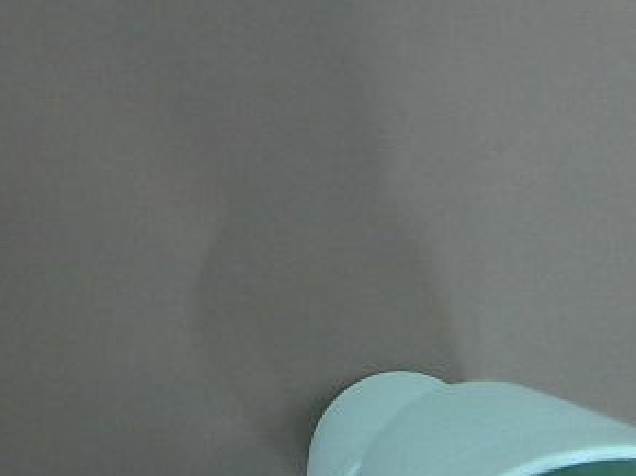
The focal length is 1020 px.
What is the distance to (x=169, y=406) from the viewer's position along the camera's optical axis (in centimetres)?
32.7

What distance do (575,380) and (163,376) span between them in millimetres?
132

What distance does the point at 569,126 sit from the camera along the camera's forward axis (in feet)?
1.059

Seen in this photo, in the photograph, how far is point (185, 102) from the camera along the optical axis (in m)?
0.311

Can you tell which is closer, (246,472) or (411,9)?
(411,9)

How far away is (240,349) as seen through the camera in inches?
12.82

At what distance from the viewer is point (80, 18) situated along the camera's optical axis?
303 millimetres

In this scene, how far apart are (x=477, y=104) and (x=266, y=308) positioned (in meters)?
0.092

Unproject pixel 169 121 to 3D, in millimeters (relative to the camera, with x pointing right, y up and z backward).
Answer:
(-46, 36, -311)

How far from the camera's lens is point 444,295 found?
1.078 ft

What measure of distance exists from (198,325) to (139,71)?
0.268ft

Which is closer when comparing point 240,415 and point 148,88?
point 148,88

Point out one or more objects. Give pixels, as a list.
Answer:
- standing cup [341,450]

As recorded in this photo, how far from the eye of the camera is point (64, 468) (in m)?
0.327

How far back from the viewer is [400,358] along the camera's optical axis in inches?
13.02

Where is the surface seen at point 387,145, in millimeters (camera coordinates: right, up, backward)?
(22, 29, -319)

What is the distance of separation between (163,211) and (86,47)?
0.056 metres

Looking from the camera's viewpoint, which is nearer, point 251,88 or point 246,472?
point 251,88
